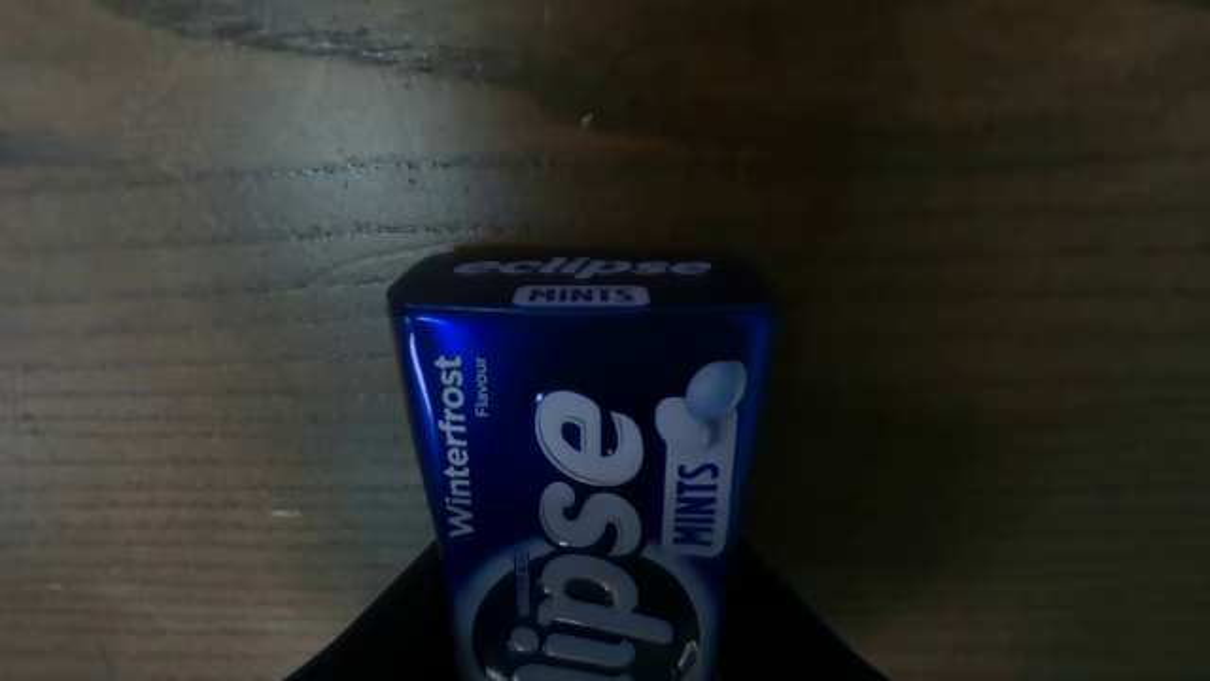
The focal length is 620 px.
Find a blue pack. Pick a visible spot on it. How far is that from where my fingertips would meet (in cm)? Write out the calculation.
Where the fingertips would meet: at (603, 536), depth: about 9.9 cm
Blue pack: at (587, 356), depth: about 5.9 cm
Forward = object depth - fingertip depth = 5.9 - 9.9 = -4.0 cm
Right of the fingertips: about -0.2 cm
Down from the fingertips: about -3.0 cm
Straight-line distance = sqrt(forward^2 + right^2 + down^2) = sqrt((-4.0)^2 + (-0.2)^2 + (-3.0)^2) = 5.0 cm
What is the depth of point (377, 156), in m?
0.075
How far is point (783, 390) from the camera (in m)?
0.086
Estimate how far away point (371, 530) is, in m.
0.095
